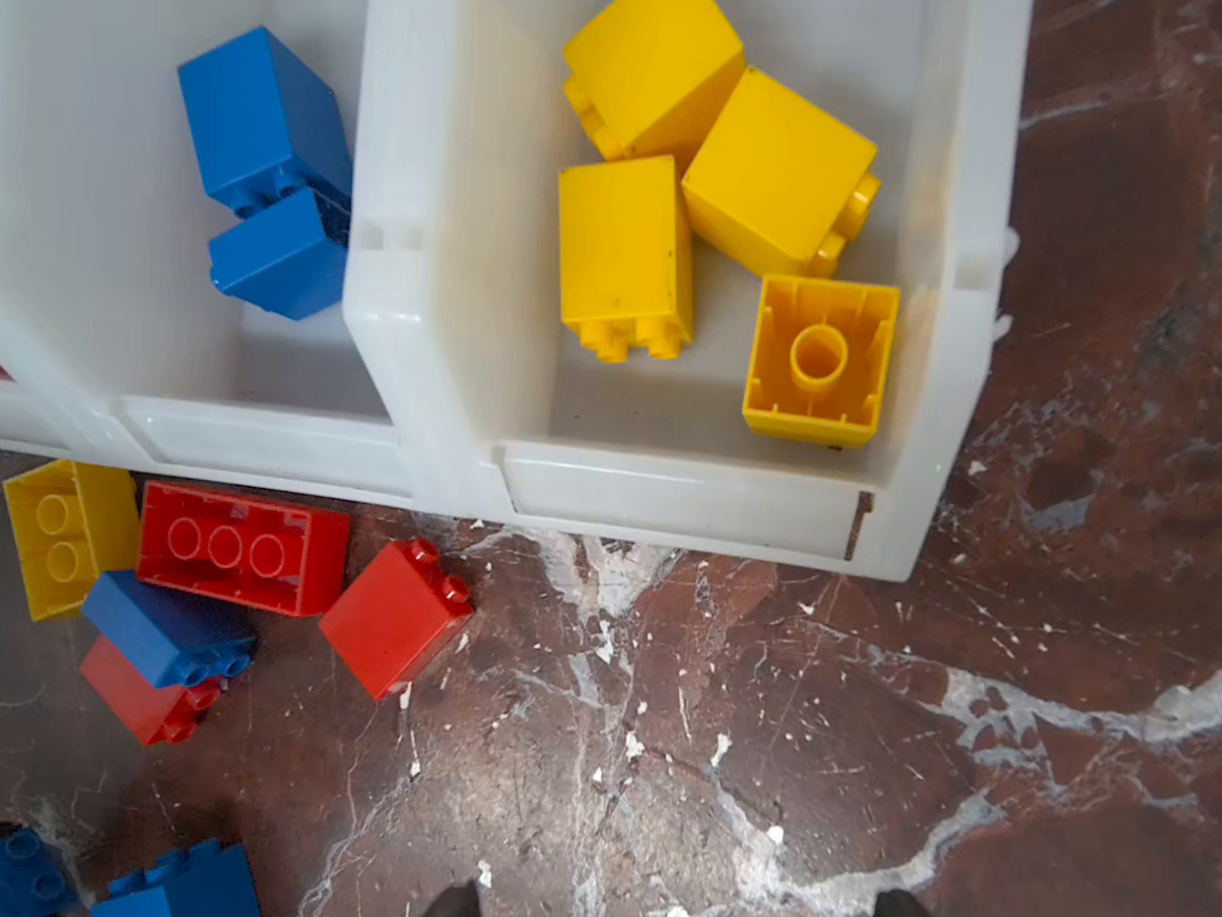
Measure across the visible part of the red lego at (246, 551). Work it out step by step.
Real span ~ 6.9 cm
Endpoints: (140, 532), (344, 569)
Span in pixels = sqrt((344 - 140)**2 + (569 - 532)**2) = 207 px
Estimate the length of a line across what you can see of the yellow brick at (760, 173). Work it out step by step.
Real span ~ 4.6 cm
Endpoints: (706, 139), (857, 235)
Span in pixels = sqrt((857 - 706)**2 + (235 - 139)**2) = 179 px
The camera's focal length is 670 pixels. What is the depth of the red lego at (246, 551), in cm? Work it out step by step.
Depth = focal length * real span / span in pixels = 670 * 6.9 / 207 = 22.3 cm
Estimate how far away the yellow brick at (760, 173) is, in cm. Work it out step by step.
Depth = focal length * real span / span in pixels = 670 * 4.6 / 179 = 17.2 cm
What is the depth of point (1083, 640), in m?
0.188
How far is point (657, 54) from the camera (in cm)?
17.3
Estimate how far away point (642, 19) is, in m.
0.174
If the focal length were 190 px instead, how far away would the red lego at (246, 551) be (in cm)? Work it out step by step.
Depth = focal length * real span / span in pixels = 190 * 6.9 / 207 = 6.3 cm
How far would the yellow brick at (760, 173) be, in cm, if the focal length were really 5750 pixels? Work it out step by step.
Depth = focal length * real span / span in pixels = 5750 * 4.6 / 179 = 147.8 cm
